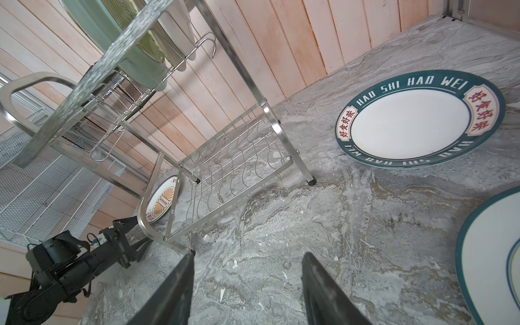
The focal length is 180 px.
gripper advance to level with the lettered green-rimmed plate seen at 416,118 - 22.9 centimetres
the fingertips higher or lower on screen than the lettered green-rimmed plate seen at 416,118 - lower
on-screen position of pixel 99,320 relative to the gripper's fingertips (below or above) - below
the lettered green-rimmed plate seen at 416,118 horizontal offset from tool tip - right 28.2 centimetres
